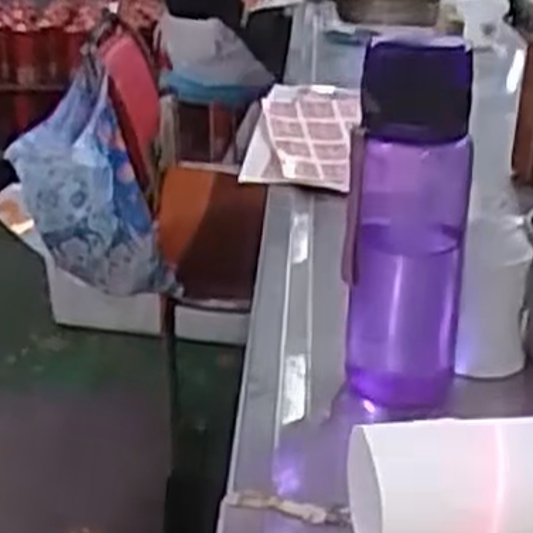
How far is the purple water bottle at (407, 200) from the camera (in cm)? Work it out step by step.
Opposite edges: (421, 36), (391, 408)
Physical span ≈ 23.4 cm
Apparent span = √((421 - 391)² + (408 - 36)²) = 373 px
Focal length ≈ 1080 px
Depth = focal length · physical span / apparent span = 1080 · 23.4 / 373 = 67.8 cm
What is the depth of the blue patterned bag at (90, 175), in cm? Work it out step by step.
Opposite edges: (86, 53), (166, 293)
Physical span ≈ 32.8 cm
Apparent span = √((166 - 86)² + (293 - 53)²) = 253 px
Depth = focal length · physical span / apparent span = 1080 · 32.8 / 253 = 140.0 cm
